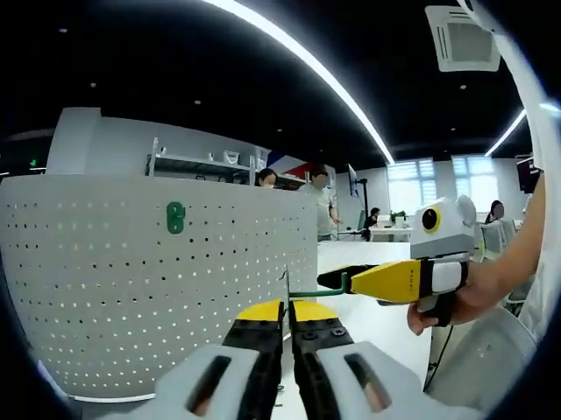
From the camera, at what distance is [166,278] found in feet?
0.696

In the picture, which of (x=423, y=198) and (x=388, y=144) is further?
(x=423, y=198)

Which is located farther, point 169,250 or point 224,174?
point 224,174

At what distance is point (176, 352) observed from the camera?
198 millimetres

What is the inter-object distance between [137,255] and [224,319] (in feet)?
0.607

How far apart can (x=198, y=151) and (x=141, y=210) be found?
9.757 ft

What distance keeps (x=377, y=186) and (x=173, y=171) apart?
542.9 centimetres

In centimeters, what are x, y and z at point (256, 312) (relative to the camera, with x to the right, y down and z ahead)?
(-1.4, 5.2, 8.7)

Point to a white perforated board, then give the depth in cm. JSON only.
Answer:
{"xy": [158, 289], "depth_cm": 20.0}

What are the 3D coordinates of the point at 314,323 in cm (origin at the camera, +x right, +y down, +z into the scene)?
(1.4, 5.1, 7.4)

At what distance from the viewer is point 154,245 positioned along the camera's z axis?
20.4cm

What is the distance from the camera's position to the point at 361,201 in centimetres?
461.9

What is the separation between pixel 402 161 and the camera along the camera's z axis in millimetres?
4832

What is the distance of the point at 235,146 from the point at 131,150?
1.931 metres

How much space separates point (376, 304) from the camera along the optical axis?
1.696 feet

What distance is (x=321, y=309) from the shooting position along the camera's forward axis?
0.288 feet

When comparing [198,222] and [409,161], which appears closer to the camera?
[198,222]

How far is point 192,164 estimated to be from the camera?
224.2 centimetres

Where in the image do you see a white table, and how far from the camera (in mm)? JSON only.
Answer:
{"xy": [368, 306], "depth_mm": 519}
